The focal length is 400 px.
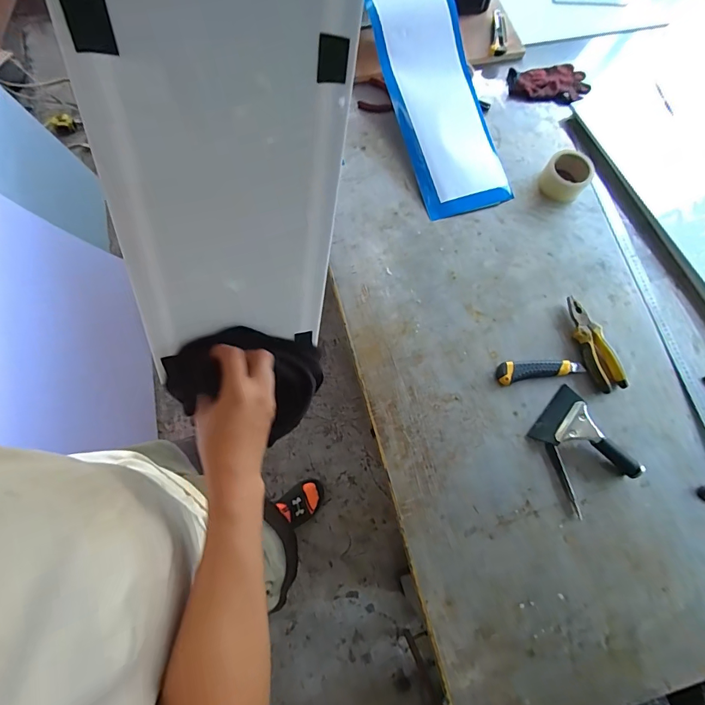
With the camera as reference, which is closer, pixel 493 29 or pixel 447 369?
pixel 447 369

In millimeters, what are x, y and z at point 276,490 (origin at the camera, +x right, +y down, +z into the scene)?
(-262, 475, 1375)

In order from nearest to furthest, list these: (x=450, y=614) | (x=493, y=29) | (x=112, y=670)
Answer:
1. (x=112, y=670)
2. (x=450, y=614)
3. (x=493, y=29)

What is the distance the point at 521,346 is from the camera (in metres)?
0.761

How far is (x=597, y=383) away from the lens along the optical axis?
736mm

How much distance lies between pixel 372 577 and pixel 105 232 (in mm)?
1557

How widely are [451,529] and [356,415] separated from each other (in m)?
0.821

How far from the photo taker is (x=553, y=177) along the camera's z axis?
873 millimetres

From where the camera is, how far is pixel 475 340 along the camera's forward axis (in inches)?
30.19

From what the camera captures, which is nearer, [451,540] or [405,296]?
[451,540]

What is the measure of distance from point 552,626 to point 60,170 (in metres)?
1.898

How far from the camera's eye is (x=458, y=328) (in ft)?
2.536

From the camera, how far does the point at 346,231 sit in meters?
0.828

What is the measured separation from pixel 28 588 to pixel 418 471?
0.550m

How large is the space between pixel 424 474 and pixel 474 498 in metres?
0.091

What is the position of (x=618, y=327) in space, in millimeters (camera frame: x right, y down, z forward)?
(526, -50, 791)

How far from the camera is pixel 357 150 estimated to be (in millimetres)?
897

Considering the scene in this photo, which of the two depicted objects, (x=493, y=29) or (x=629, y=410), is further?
(x=493, y=29)

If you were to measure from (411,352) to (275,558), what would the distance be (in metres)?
0.428

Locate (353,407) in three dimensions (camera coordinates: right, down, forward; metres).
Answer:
(0.003, 0.203, 1.466)

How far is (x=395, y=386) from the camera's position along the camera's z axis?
73.5 centimetres

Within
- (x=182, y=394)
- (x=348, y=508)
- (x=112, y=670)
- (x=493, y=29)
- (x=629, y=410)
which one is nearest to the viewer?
(x=112, y=670)

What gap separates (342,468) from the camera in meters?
1.412
